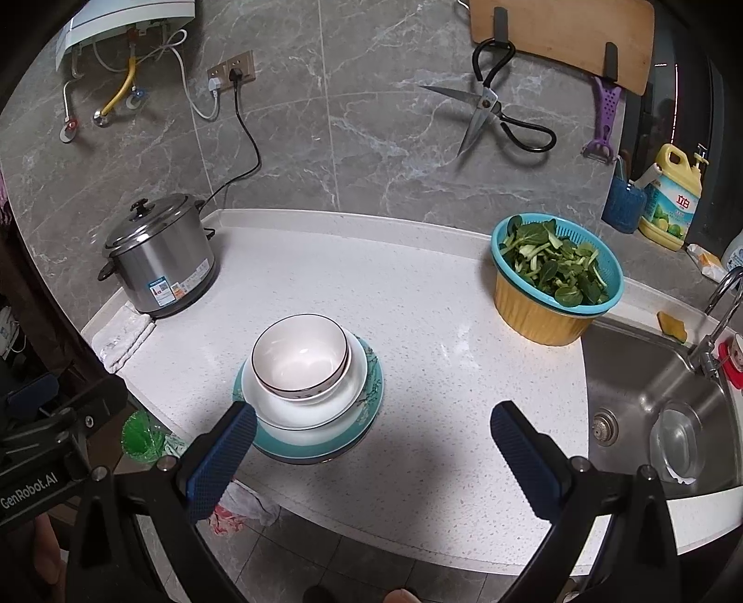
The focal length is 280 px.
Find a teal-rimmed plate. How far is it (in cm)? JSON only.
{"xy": [290, 453], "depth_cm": 29.2}
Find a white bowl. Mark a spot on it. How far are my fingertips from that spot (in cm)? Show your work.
Where the fingertips would meet: pixel (375, 399), depth: about 12.9 cm
White bowl: pixel (300, 356), depth: about 34.0 cm
Forward = object depth - fingertip depth = 34.0 - 12.9 = 21.1 cm
Right of the fingertips: about -9.0 cm
Down from the fingertips: about 0.7 cm
Distance = sqrt(forward^2 + right^2 + down^2) = sqrt(21.1^2 + (-9.0)^2 + 0.7^2) = 22.9 cm
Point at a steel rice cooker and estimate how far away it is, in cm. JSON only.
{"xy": [158, 252], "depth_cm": 42.6}
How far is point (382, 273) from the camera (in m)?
0.573
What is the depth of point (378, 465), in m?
0.311
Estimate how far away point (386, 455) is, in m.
0.319
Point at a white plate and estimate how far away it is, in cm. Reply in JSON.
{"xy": [279, 413], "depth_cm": 32.8}
